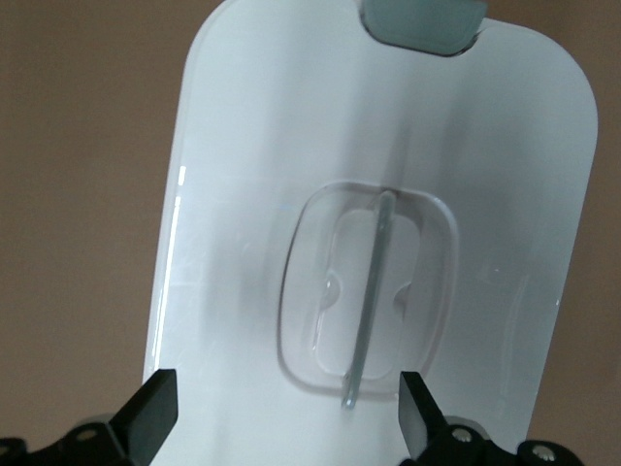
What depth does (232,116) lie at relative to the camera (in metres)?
0.203

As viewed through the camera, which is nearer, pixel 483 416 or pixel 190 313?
pixel 190 313

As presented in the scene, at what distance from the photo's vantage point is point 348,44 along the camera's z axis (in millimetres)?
204

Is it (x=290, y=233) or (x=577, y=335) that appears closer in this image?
(x=290, y=233)

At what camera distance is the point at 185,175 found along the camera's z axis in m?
0.203

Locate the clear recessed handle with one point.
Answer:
(367, 297)

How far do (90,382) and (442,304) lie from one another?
0.341 m

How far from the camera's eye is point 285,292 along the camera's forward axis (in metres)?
0.217

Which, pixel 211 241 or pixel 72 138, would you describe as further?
pixel 72 138

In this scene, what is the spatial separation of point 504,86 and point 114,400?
16.58 inches

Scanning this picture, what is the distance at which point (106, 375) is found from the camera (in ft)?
1.194

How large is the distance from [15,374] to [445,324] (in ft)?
1.306

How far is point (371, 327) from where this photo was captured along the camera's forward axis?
22.2 cm

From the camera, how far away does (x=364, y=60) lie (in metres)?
0.206

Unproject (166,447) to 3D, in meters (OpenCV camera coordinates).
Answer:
(-0.086, 0.123, 0.218)

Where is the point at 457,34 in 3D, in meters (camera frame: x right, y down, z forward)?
(0.079, -0.111, 0.204)

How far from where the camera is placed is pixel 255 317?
0.216m

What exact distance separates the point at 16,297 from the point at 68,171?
13.0cm
